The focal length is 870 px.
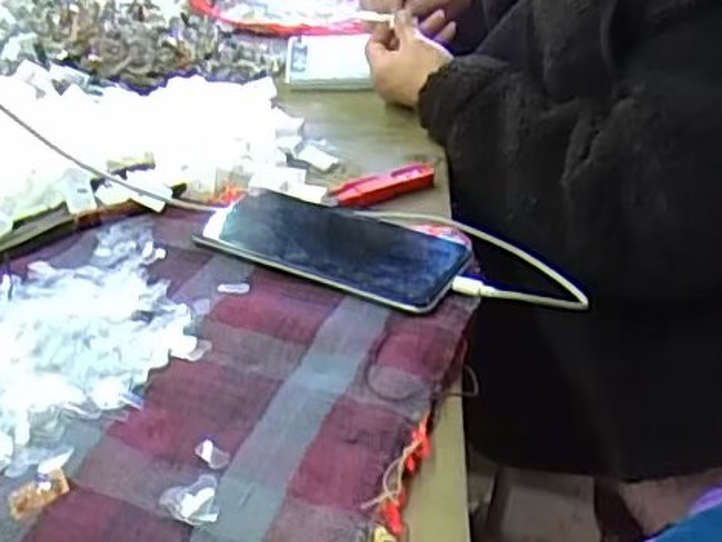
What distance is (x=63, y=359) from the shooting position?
0.43 m

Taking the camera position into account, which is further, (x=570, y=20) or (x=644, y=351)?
(x=644, y=351)

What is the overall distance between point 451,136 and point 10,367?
0.40m

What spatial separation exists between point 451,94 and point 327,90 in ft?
0.59

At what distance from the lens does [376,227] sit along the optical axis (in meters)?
0.54

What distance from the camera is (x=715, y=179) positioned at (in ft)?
1.92

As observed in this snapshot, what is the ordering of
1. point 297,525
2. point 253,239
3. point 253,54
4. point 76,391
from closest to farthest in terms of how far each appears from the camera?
1. point 297,525
2. point 76,391
3. point 253,239
4. point 253,54

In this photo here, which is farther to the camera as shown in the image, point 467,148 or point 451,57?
point 451,57

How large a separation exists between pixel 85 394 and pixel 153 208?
0.19 m

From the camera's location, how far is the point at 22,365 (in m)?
0.42

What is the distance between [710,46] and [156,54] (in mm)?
508

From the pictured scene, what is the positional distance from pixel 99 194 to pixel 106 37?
0.991 feet

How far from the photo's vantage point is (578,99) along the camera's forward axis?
2.175ft

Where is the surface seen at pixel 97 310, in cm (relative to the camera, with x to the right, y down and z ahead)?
(-14.2, 2.1, 46.7)

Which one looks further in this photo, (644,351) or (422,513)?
(644,351)

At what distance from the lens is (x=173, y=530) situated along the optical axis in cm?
34.6

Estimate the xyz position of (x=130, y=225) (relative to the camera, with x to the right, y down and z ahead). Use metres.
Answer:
(-0.150, -0.029, 0.558)

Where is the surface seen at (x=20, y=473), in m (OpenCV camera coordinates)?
(-0.145, 0.086, 0.369)

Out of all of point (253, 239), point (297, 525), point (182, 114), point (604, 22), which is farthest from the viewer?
point (182, 114)

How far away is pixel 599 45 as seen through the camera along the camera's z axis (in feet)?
2.08

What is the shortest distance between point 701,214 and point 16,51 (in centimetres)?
61.0

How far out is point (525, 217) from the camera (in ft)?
2.11

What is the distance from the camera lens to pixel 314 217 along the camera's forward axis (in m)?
0.55
